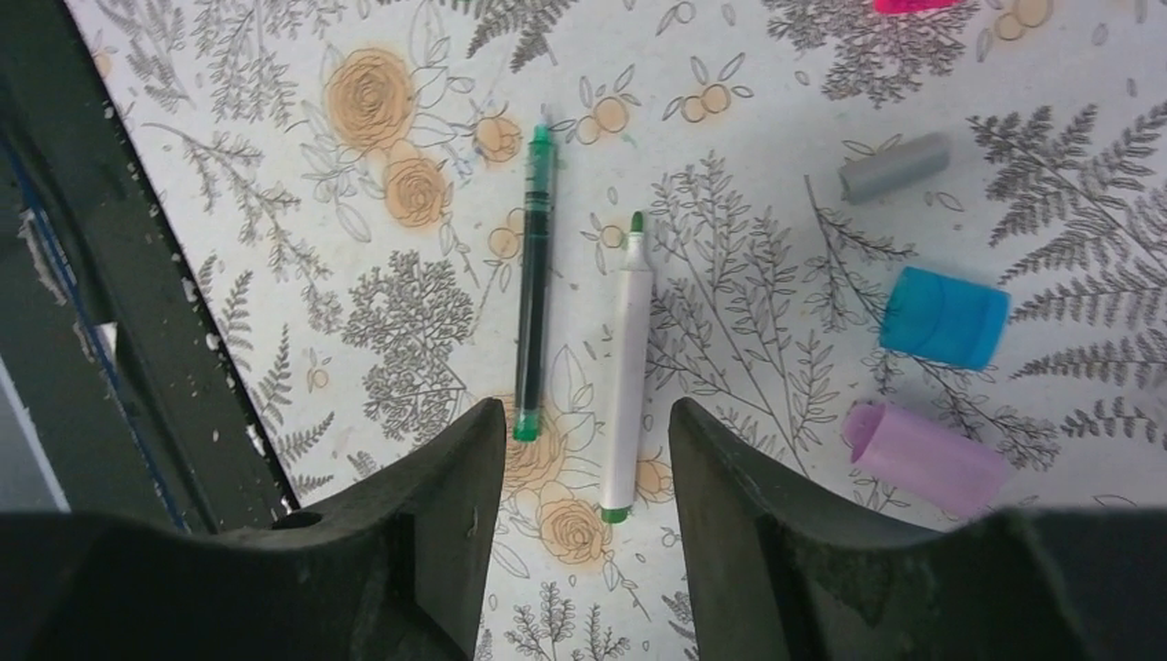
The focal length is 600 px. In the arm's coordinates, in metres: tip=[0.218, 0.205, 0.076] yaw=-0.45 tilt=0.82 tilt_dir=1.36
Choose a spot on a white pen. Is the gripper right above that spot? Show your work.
White pen: pixel (633, 309)
Where the gripper would land: (635, 371)
Error right in the picture ≈ -0.001 m
Error up in the picture ≈ 0.023 m
Picture right, in the arm's axes = (cos(yaw), sin(yaw)) = (cos(-0.45), sin(-0.45)) = (0.900, -0.435)
Picture up, in the arm's axes = (-sin(yaw), cos(yaw)) = (0.435, 0.900)
Move = error right × picture right + error up × picture up = -0.001 × (0.900, -0.435) + 0.023 × (0.435, 0.900) = (0.009, 0.021) m
Target = tip + move = (0.218, 0.205) + (0.009, 0.021) = (0.227, 0.226) m
Distance to move = √(0.009² + 0.021²) = 0.023 m
Lined up (within 0.02 m)? 0.023 ≥ 0.02, so no
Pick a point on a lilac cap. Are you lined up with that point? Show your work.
Lilac cap: pixel (937, 464)
Where the gripper would land: (635, 371)
Error right in the picture ≈ 0.097 m
Error up in the picture ≈ -0.024 m
Picture right, in the arm's axes = (cos(yaw), sin(yaw)) = (cos(-0.45), sin(-0.45)) = (0.900, -0.435)
Picture up, in the arm's axes = (-sin(yaw), cos(yaw)) = (0.435, 0.900)
Move = error right × picture right + error up × picture up = 0.097 × (0.900, -0.435) + (-0.024) × (0.435, 0.900) = (0.077, -0.064) m
Target = tip + move = (0.218, 0.205) + (0.077, -0.064) = (0.295, 0.141) m
Distance to move = √(0.077² + (-0.064)²) = 0.100 m
Lined up (within 0.02 m)? 0.100 ≥ 0.02, so no
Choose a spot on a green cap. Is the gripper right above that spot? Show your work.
Green cap: pixel (610, 515)
Where the gripper would land: (635, 371)
Error right in the picture ≈ -0.009 m
Error up in the picture ≈ -0.054 m
Picture right, in the arm's axes = (cos(yaw), sin(yaw)) = (cos(-0.45), sin(-0.45)) = (0.900, -0.435)
Picture up, in the arm's axes = (-sin(yaw), cos(yaw)) = (0.435, 0.900)
Move = error right × picture right + error up × picture up = -0.009 × (0.900, -0.435) + (-0.054) × (0.435, 0.900) = (-0.032, -0.045) m
Target = tip + move = (0.218, 0.205) + (-0.032, -0.045) = (0.186, 0.160) m
Distance to move = √((-0.032)² + (-0.045)²) = 0.055 m
Lined up (within 0.02 m)? 0.055 ≥ 0.02, so no
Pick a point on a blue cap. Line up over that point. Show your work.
Blue cap: pixel (946, 316)
Where the gripper would land: (635, 371)
Error right in the picture ≈ 0.098 m
Error up in the picture ≈ 0.022 m
Picture right, in the arm's axes = (cos(yaw), sin(yaw)) = (cos(-0.45), sin(-0.45)) = (0.900, -0.435)
Picture up, in the arm's axes = (-sin(yaw), cos(yaw)) = (0.435, 0.900)
Move = error right × picture right + error up × picture up = 0.098 × (0.900, -0.435) + 0.022 × (0.435, 0.900) = (0.098, -0.023) m
Target = tip + move = (0.218, 0.205) + (0.098, -0.023) = (0.316, 0.182) m
Distance to move = √(0.098² + (-0.023)²) = 0.101 m
Lined up before the move (within 0.02 m)? 0.101 ≥ 0.02, so no
